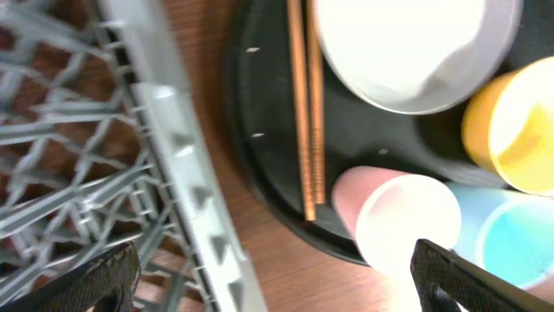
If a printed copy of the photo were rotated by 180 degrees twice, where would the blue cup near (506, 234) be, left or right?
right
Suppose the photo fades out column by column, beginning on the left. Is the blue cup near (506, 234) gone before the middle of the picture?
no
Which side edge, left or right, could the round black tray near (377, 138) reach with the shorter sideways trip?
right
